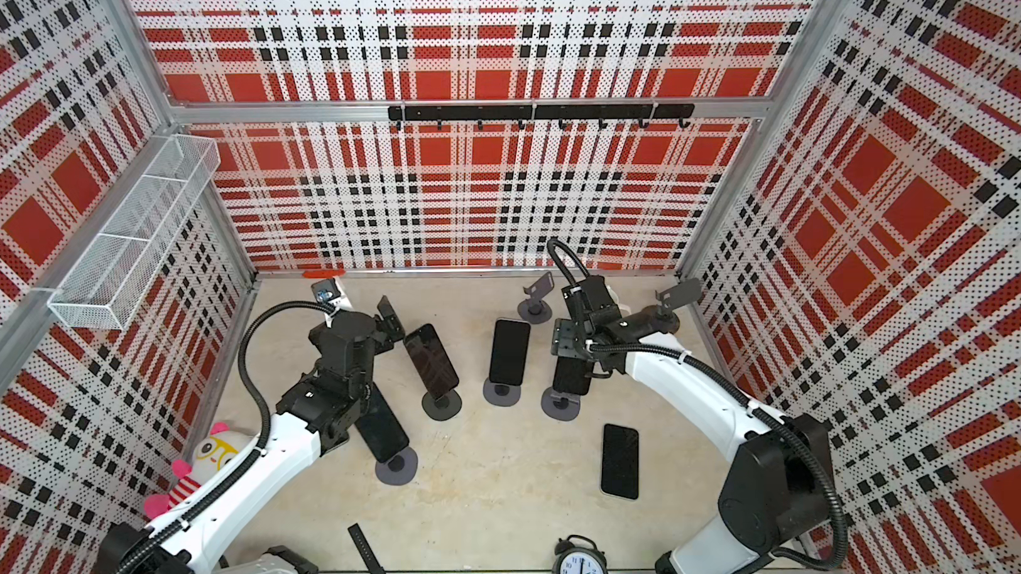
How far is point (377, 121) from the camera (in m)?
0.950
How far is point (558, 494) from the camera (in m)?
0.872
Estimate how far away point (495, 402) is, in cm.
99.2
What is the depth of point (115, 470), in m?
0.782
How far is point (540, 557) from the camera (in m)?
0.795
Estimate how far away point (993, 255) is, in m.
0.564
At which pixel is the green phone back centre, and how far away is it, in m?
(511, 337), 0.909 m
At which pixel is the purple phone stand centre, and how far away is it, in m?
(534, 310), 1.143 m
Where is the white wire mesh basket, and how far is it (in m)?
(103, 289), 0.694 m
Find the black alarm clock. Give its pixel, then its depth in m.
(579, 572), 0.753 m
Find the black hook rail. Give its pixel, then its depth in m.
(641, 112), 0.899 m
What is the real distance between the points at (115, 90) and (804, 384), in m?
1.345
